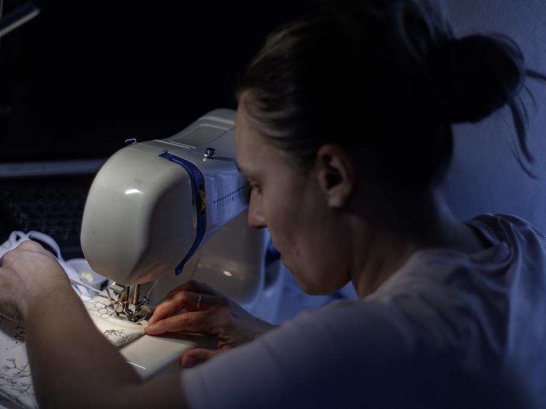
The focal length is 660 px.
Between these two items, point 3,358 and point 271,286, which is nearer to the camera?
point 3,358

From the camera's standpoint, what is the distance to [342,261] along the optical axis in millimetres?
669

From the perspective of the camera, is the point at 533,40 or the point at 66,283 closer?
the point at 66,283

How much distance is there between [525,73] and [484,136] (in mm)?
648

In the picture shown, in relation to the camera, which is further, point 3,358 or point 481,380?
point 3,358

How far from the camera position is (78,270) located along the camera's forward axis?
1090mm

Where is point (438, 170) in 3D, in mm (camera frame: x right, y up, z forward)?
(165, 34, 660)

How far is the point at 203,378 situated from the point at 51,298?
0.85ft

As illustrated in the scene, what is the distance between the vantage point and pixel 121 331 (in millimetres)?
799

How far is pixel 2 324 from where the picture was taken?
0.80 m

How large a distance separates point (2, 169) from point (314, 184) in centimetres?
93

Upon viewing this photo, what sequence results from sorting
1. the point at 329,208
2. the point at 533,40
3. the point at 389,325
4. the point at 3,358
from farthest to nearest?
the point at 533,40 → the point at 3,358 → the point at 329,208 → the point at 389,325

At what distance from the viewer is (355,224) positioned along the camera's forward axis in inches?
25.0

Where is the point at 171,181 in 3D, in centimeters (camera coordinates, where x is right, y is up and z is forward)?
(-11, 3, 73)

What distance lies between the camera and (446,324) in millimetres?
550

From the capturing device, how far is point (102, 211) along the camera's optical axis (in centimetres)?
71

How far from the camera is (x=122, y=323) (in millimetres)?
824

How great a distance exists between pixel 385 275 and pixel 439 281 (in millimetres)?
88

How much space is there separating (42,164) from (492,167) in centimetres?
92

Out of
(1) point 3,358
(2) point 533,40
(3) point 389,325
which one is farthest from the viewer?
(2) point 533,40

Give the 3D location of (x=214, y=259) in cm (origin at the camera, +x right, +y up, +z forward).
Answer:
(-10, -9, 111)

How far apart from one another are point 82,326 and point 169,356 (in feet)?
0.58

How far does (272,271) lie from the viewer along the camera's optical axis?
124cm
